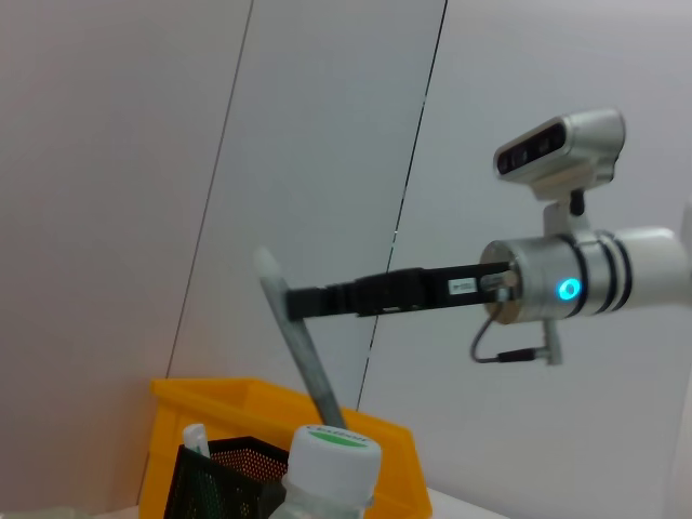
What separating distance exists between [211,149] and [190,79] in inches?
2.58

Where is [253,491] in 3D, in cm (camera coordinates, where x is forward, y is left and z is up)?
(39.0, 5.0, -13.5)

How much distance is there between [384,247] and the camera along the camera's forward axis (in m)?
0.939

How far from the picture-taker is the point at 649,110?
83.8 centimetres

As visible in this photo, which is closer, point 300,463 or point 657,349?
point 300,463

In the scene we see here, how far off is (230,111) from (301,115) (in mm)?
116

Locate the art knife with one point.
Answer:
(297, 346)

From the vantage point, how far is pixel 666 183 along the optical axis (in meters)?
0.821

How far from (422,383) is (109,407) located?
1.583 ft

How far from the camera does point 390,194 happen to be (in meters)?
0.930

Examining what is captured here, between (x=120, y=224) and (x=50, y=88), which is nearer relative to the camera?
(x=50, y=88)

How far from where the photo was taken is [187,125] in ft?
1.865

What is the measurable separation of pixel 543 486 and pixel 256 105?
585 millimetres

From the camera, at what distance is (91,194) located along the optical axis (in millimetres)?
495

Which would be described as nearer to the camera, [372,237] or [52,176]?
[52,176]

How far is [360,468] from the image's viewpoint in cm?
22.4

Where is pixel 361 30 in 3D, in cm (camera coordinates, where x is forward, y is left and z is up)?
(78.8, -2.8, 27.6)

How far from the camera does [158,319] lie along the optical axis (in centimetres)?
57.9
